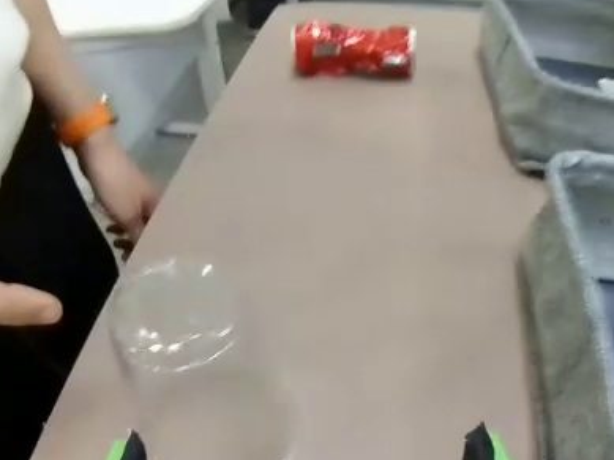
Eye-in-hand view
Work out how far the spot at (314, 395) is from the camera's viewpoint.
about 308 millimetres
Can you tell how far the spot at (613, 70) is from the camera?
about 607 millimetres
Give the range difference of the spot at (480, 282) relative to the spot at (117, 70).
about -1616 millimetres
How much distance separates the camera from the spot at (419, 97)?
about 556 millimetres
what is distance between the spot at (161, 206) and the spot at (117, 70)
about 1745 millimetres
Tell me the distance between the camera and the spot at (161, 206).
about 441 millimetres
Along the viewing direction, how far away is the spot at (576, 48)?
about 628 millimetres
